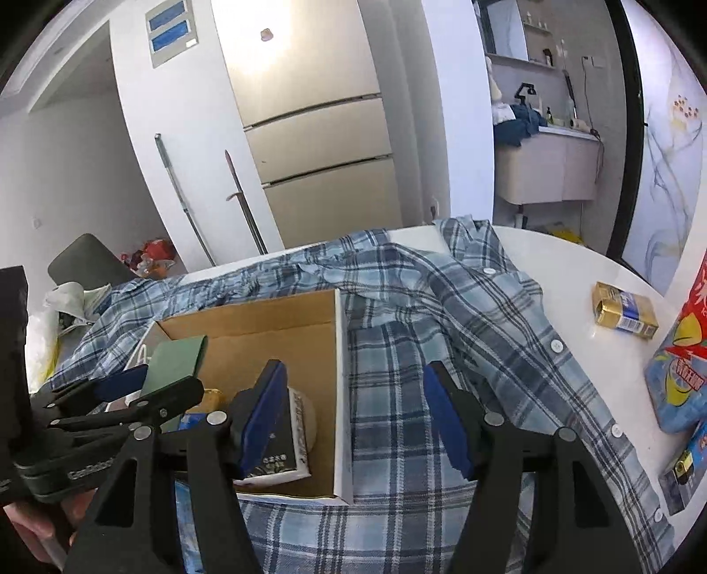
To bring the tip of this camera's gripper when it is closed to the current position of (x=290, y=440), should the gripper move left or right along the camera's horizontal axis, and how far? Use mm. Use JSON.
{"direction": "left", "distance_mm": 38}

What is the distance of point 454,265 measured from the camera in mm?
248

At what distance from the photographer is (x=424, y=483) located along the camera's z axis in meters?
0.14

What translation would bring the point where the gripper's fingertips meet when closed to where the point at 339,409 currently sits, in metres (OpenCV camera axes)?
(-0.009, 0.035, 0.028)

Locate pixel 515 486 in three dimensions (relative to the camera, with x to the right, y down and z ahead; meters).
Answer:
(0.040, 0.047, 0.045)

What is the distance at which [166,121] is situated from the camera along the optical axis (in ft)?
3.53

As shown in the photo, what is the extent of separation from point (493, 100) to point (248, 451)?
1366 mm

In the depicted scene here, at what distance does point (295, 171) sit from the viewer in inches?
37.34

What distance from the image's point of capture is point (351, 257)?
34.6 cm

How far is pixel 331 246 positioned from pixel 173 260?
9.195ft

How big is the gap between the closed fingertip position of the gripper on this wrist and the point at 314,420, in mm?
82

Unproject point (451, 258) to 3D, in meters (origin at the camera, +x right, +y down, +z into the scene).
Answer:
(0.099, -0.037, 0.258)

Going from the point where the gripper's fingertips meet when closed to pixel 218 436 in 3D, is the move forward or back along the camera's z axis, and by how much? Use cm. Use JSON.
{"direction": "back", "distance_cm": 6.5}

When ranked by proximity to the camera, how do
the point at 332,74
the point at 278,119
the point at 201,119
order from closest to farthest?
1. the point at 332,74
2. the point at 278,119
3. the point at 201,119

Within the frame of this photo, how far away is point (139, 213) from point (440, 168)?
10.369 feet

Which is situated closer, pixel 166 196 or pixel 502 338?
pixel 502 338

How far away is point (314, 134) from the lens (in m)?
0.86

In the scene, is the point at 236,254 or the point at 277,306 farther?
the point at 236,254

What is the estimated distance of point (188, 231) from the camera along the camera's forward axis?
5.053ft

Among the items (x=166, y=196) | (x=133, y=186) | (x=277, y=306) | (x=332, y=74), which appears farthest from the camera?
(x=133, y=186)

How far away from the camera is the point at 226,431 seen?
0.07 m

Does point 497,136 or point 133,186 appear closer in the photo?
point 497,136

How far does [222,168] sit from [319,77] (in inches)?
34.70

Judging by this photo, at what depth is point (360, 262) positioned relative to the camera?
338mm

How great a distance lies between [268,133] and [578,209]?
201.0cm

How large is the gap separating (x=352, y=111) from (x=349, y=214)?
1.372ft

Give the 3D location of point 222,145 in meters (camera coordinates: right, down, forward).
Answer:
(-0.734, -0.848, 1.244)
